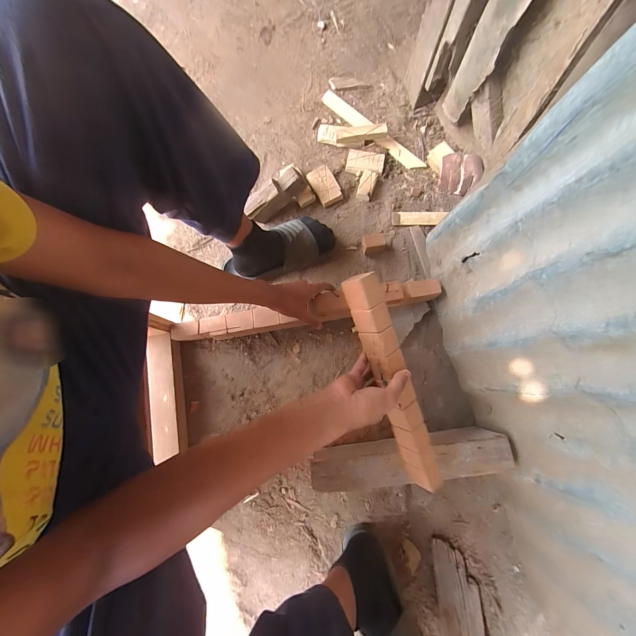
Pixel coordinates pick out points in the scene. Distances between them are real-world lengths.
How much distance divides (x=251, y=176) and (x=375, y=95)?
20.66 inches

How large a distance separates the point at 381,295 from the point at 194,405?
451mm

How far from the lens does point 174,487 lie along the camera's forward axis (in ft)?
0.853

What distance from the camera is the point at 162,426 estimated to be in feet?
1.817

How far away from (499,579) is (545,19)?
3.249 feet

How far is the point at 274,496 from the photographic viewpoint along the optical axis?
583mm

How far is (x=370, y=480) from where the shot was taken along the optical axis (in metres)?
0.492

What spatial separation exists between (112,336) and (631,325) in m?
0.574

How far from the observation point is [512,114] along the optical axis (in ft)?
1.525

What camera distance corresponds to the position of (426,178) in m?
0.728

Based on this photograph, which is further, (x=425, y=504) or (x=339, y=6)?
(x=339, y=6)

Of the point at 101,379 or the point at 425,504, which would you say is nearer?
the point at 101,379

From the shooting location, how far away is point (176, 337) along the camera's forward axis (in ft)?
1.968

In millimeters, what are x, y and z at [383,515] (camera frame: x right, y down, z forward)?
(132, 398, 573)

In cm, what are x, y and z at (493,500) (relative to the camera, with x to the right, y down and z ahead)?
(36.0, 37.5, 58.4)

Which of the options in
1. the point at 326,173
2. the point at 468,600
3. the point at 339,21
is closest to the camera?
the point at 468,600

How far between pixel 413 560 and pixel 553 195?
0.671m

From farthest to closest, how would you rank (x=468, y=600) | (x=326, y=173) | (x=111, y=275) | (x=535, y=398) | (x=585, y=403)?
(x=326, y=173) → (x=468, y=600) → (x=535, y=398) → (x=585, y=403) → (x=111, y=275)

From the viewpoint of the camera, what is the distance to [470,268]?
20.59 inches

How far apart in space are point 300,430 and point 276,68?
3.179ft

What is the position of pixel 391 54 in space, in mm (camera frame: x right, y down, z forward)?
(211, -754, 816)

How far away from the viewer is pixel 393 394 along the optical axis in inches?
13.61

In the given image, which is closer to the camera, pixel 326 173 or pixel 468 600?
pixel 468 600
